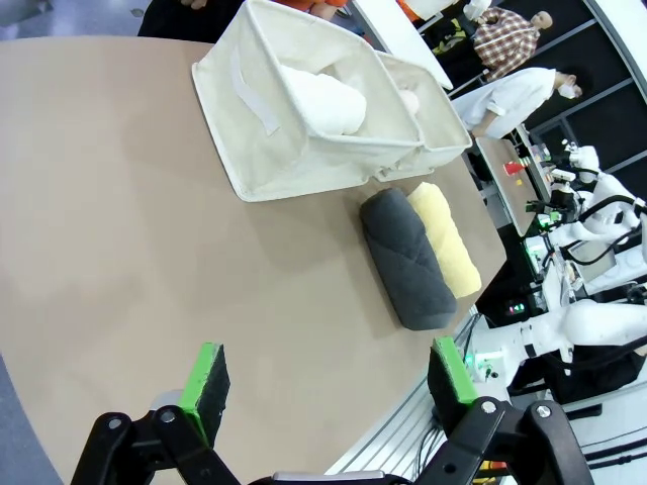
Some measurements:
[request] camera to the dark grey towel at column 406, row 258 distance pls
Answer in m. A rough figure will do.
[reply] 0.51 m
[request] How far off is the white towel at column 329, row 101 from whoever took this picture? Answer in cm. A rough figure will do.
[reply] 50 cm
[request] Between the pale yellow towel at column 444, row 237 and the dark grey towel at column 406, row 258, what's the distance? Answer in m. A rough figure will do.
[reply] 0.16 m
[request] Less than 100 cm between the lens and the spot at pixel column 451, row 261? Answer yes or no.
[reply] Yes
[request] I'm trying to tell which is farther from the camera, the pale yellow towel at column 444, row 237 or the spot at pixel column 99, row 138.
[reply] The pale yellow towel at column 444, row 237
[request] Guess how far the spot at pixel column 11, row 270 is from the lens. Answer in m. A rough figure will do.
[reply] 0.22 m
